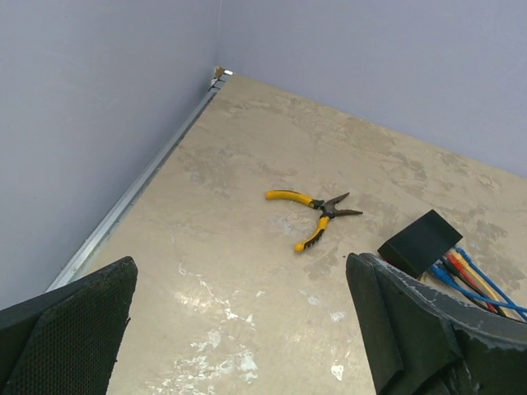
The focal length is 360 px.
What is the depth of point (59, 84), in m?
0.360
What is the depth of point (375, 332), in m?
0.129
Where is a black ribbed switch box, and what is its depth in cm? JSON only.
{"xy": [421, 243], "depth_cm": 53.2}
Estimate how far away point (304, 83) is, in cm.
75.0
